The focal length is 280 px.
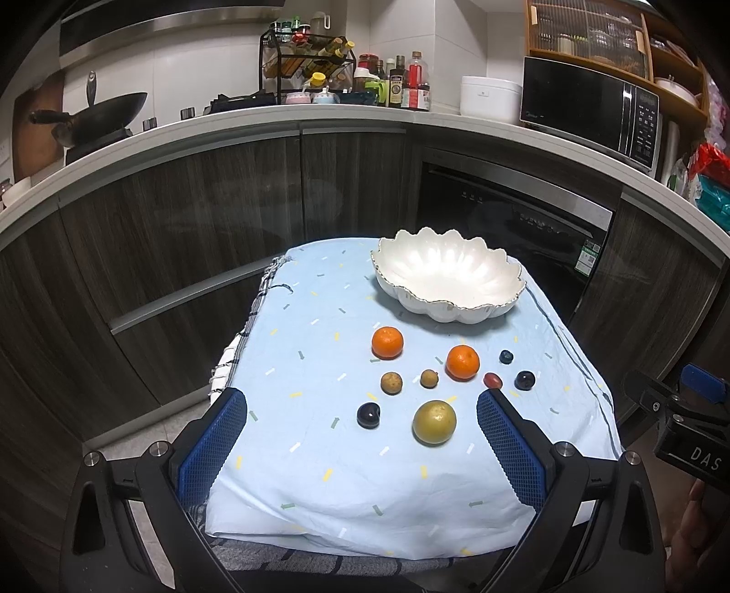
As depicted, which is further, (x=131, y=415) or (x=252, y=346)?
(x=131, y=415)

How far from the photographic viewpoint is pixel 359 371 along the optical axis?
36.8 centimetres

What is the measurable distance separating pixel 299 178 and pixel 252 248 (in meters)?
0.215

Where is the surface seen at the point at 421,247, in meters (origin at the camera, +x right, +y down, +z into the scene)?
(0.130, -0.135, 0.585)

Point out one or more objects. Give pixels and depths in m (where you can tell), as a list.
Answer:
- wok [101, 114]
- white scalloped bowl [450, 277]: 0.553 m
- blueberry [505, 357]: 0.372 m
- yellow-green fruit [435, 422]: 0.264 m
- light blue cloth [320, 456]: 0.269 m

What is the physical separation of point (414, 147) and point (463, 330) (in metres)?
0.660

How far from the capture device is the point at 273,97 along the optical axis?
24.83 inches

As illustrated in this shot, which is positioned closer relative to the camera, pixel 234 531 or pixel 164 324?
pixel 234 531

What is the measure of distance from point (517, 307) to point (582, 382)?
0.199m

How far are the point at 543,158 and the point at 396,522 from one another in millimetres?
748

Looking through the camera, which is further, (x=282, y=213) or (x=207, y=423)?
(x=282, y=213)

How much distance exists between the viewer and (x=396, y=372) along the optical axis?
14.43 inches

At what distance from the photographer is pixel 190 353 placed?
67.8cm

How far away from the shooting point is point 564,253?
54.8 cm

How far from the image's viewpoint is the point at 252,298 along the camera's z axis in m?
0.731

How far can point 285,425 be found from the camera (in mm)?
296

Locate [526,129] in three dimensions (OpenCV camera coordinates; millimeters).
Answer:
(385, -418, 465)

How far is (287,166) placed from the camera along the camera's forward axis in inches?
23.58
